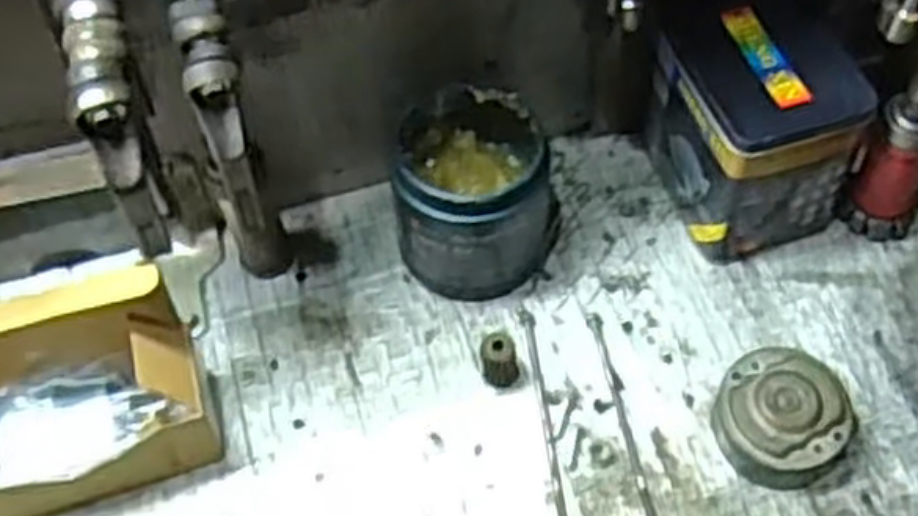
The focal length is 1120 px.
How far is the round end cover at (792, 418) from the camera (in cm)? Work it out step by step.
Edge pixels: (709, 420), (858, 420)
Real size: about 8.3 cm
Apparent size = 858 - 709 = 149 px
Distance from the camera = focal length * real size / apparent size = 1120 * 8.3 / 149 = 62.4 cm
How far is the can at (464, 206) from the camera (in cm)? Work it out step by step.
Edge pixels: (475, 86), (475, 301)
Real size: about 12.7 cm
Apparent size = 301 - 86 = 215 px
Distance from the camera = focal length * real size / apparent size = 1120 * 12.7 / 215 = 66.2 cm
